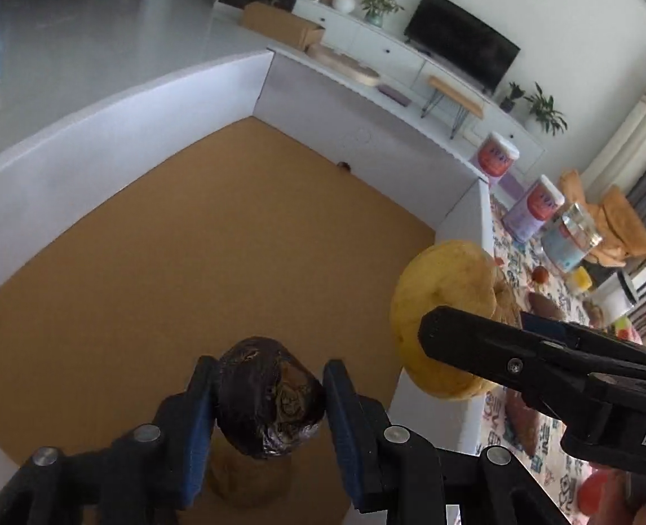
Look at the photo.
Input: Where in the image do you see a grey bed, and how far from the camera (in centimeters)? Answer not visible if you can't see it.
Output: not visible
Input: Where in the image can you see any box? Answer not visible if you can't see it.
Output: (184, 267)
